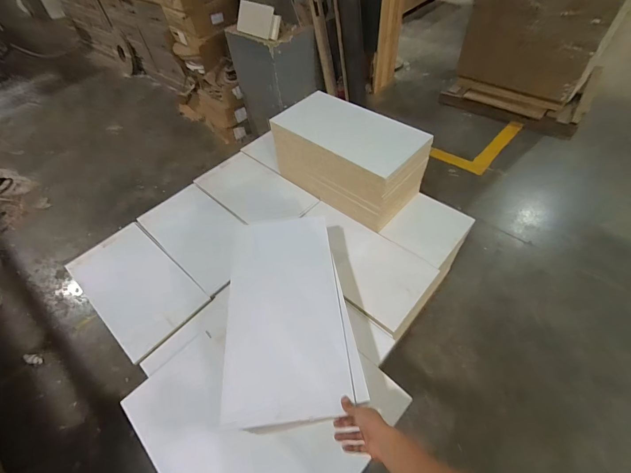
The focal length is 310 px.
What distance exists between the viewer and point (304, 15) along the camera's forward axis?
1.764m

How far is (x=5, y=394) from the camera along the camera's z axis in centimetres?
133.7

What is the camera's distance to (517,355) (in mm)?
1408

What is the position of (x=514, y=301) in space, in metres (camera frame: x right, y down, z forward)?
(0.988, 0.324, 1.518)

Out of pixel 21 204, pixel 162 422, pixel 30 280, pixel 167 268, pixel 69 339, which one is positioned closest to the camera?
pixel 162 422

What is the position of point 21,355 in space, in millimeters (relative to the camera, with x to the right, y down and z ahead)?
(-1512, 611, 1572)

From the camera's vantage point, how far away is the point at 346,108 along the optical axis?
1.227 meters

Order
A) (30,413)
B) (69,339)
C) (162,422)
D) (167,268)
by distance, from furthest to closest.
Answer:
(69,339)
(30,413)
(167,268)
(162,422)

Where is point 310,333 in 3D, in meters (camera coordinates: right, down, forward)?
(-0.012, 0.249, 0.787)

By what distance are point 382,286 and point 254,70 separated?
1607mm

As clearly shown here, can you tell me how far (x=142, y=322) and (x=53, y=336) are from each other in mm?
941

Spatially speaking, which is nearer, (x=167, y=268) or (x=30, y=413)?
(x=167, y=268)

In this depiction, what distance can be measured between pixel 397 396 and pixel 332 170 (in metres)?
0.786

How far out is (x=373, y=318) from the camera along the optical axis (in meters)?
0.999

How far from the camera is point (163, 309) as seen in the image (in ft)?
3.463

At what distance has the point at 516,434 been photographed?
1.111m

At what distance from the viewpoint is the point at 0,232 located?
6.608 feet

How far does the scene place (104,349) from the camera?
1519 mm

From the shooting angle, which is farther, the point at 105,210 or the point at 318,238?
the point at 105,210

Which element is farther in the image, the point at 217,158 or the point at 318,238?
the point at 217,158

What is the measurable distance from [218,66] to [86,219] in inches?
58.68

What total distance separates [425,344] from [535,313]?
56.0 cm

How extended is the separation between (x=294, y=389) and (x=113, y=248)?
0.942m
